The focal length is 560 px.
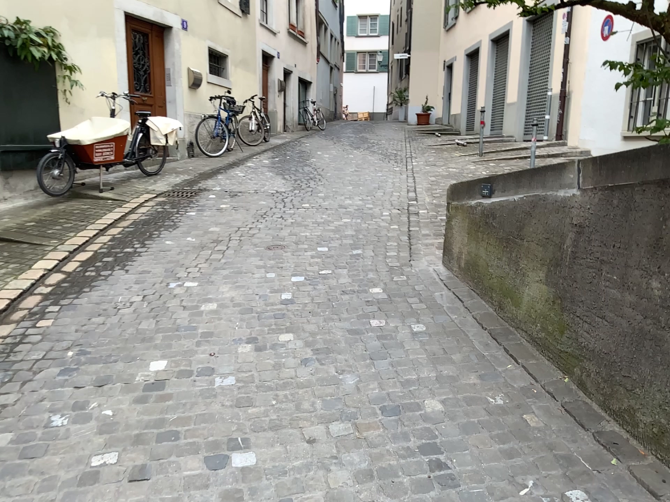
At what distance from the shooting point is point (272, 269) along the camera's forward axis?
4.29 meters

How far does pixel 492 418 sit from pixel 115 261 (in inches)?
128

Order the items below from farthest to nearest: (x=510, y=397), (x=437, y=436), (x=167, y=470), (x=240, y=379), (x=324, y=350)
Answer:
(x=324, y=350)
(x=240, y=379)
(x=510, y=397)
(x=437, y=436)
(x=167, y=470)

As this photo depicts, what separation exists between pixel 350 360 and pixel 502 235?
1.23 m

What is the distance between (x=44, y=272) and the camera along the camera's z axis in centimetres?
421

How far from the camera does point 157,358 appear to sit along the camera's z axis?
298cm

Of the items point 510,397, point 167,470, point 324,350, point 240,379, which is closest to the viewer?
point 167,470

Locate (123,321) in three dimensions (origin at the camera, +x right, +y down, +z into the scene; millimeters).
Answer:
(-1271, 434, 3434)

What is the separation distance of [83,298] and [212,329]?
1098mm

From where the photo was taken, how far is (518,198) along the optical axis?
319 centimetres

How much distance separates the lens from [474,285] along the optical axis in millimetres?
3748

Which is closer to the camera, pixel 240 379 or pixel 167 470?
pixel 167 470

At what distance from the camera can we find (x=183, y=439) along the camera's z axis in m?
2.33

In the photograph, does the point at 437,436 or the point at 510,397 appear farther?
the point at 510,397

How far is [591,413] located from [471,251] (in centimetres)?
153

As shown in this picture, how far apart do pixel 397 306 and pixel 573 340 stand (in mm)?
1167

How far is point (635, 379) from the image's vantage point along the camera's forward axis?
229cm

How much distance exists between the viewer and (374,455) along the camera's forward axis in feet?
7.27

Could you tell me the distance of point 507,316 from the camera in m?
3.27

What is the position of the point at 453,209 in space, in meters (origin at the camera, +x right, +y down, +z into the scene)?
(0.89, -0.30, 4.00)

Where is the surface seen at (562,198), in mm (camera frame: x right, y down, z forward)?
(1175, -265, 2809)

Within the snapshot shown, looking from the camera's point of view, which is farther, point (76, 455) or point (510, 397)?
point (510, 397)

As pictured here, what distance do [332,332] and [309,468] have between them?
1.17m
